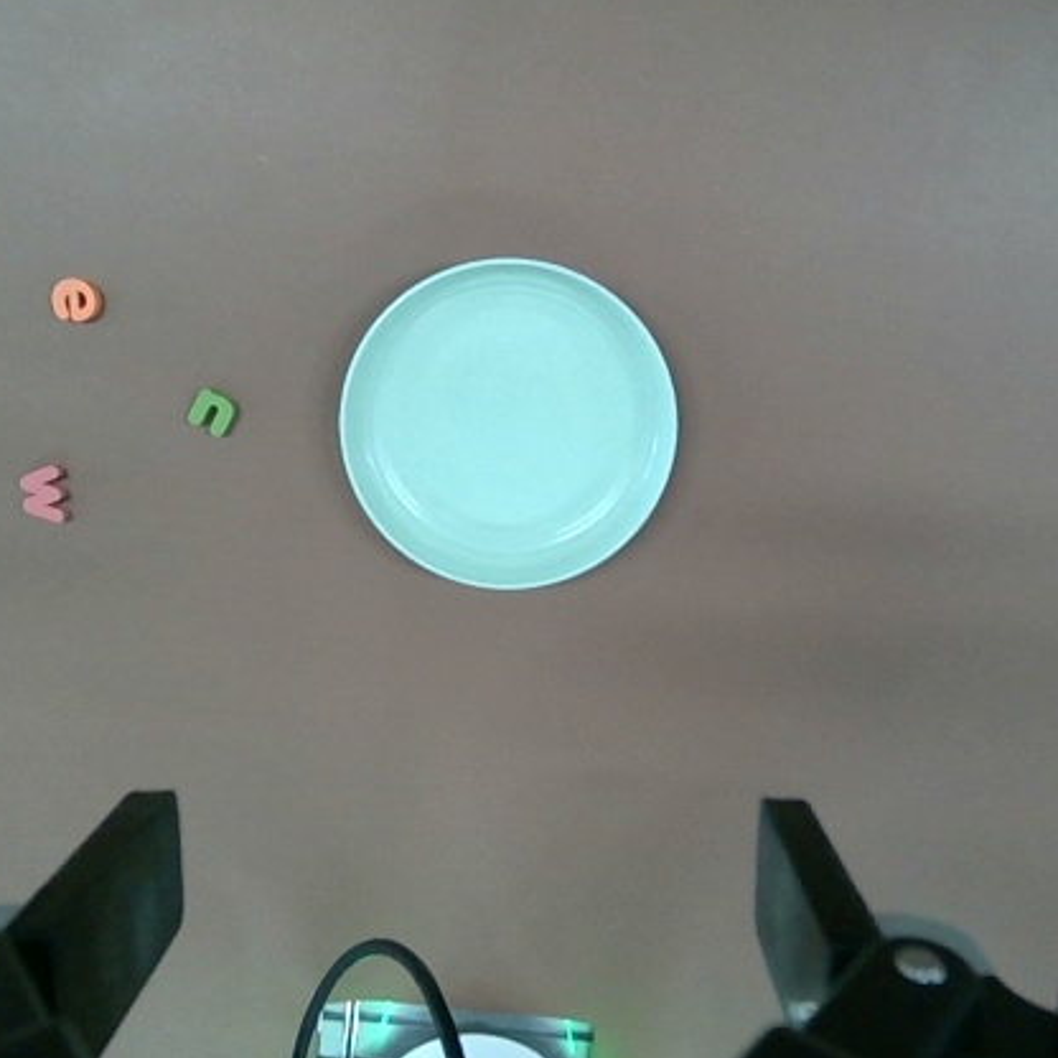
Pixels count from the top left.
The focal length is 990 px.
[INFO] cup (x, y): Cup not visible
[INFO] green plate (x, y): x=509, y=423
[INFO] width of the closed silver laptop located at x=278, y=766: No closed silver laptop visible
